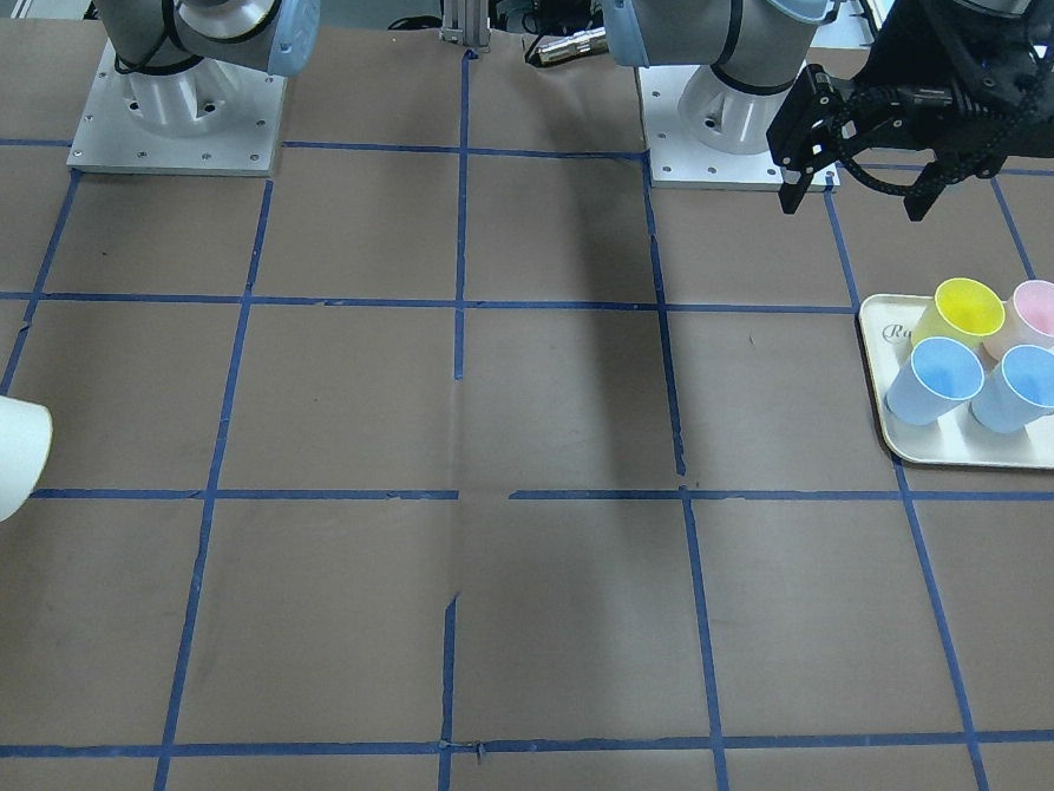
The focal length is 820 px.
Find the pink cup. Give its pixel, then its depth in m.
(1038, 313), 0.944 m
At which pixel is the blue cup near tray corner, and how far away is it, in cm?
(938, 372), 90.5 cm
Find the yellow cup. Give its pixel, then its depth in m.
(963, 309), 0.937 m
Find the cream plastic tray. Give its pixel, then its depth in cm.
(889, 324), 98.1 cm
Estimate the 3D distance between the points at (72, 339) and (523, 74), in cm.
67.7
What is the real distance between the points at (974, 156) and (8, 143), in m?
1.103
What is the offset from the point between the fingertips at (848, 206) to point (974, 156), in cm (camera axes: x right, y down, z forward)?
6.7, -2.4, -3.9
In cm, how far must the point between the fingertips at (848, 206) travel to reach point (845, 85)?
11.0
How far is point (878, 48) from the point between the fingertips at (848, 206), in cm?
13.1
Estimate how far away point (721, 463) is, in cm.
88.3
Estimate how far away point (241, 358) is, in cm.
91.9
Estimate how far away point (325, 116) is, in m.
1.107
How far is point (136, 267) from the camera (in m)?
0.977
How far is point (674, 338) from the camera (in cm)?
95.6
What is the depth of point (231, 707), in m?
0.742
